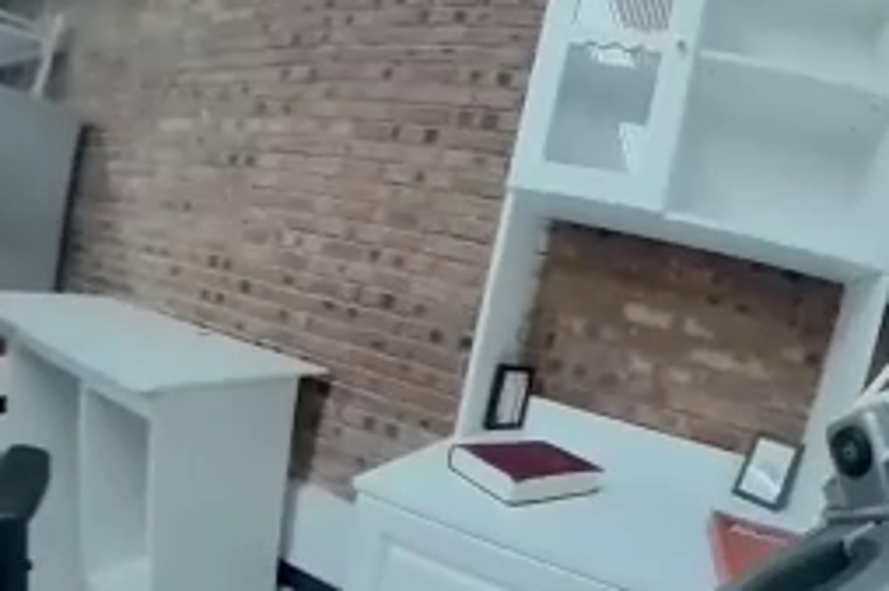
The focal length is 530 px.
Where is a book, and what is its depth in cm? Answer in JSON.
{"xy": [526, 473], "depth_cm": 80.6}
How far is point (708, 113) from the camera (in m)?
1.082
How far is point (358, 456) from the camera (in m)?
1.537
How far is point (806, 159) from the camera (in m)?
1.023
